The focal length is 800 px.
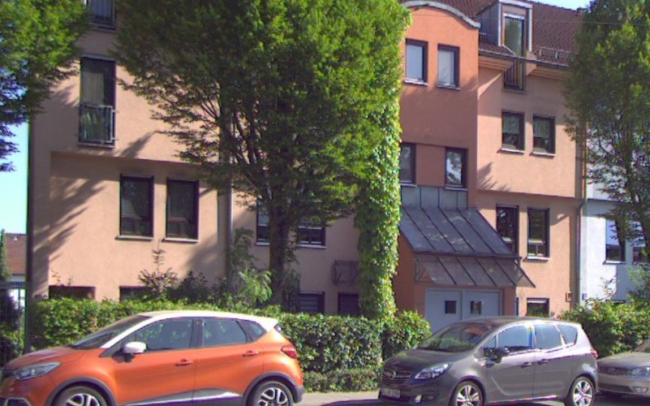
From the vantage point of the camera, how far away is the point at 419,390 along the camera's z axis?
12.1 metres

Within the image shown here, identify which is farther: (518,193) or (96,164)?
(518,193)

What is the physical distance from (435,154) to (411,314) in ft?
22.1

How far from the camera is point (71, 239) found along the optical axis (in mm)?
19515

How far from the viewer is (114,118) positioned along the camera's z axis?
65.5 ft

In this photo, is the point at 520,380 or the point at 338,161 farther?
the point at 338,161

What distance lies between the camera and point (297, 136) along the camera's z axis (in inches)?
591

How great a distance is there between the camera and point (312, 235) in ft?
72.0

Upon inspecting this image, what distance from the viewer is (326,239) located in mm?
21937

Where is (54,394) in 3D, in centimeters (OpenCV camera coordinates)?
(-330, 224, 966)

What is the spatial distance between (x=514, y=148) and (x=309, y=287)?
7603 mm

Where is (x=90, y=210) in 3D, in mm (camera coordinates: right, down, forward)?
(-5704, 200, 19757)

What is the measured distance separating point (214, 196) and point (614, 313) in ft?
34.3

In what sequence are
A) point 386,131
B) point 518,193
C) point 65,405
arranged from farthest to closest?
point 518,193 → point 386,131 → point 65,405

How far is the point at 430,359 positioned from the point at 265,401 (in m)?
2.75

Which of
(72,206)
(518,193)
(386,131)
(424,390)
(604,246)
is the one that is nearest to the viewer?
(424,390)

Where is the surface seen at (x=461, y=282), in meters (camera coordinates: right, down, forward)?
(3.48, 1.93, 20.14)

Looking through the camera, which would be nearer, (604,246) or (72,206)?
(72,206)

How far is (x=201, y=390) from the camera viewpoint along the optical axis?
10.5 meters

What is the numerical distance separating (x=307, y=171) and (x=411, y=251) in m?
4.99

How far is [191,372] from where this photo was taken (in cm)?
1048

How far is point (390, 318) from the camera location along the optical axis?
1656 cm

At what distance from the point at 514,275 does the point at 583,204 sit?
6744mm
